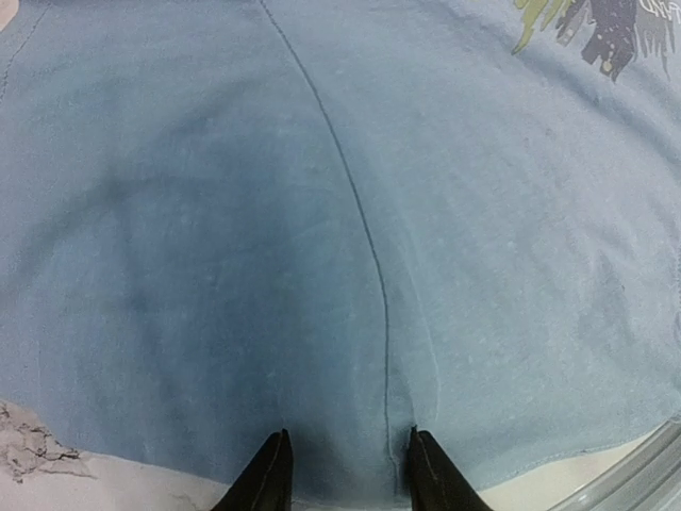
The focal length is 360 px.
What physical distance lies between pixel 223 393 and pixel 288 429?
0.02 meters

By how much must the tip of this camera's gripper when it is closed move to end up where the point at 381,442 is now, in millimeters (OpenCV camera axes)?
(9, -1, 3)

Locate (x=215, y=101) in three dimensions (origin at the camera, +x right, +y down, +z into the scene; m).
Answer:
(-0.039, -0.047, 0.093)

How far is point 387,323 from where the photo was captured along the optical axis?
0.10 m

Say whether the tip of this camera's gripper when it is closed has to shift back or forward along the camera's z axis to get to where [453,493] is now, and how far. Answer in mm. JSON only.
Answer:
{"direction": "back", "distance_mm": 33}

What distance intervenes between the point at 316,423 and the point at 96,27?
0.15m

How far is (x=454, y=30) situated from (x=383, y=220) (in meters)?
0.08

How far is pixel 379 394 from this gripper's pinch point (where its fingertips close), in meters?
0.02

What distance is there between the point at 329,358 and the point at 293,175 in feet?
0.17

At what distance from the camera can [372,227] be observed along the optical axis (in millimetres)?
99

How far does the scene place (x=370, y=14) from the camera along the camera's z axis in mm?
100

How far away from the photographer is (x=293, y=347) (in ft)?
0.31

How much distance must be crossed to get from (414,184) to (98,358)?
0.11 m

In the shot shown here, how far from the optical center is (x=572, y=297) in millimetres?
109

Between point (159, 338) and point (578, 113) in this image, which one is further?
point (578, 113)

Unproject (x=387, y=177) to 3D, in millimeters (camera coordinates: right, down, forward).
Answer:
(12, -25, 101)

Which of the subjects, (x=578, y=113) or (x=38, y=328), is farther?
(x=578, y=113)

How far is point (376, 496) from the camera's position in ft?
0.31

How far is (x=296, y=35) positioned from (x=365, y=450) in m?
0.13

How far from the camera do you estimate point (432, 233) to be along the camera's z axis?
102mm

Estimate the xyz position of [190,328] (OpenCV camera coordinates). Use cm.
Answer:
(-4.3, 1.8, 9.1)

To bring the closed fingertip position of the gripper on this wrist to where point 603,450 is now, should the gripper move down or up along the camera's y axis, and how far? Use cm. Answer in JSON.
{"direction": "down", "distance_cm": 2.7}

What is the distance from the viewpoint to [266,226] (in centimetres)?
9.5

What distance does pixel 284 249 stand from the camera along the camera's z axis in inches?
3.78
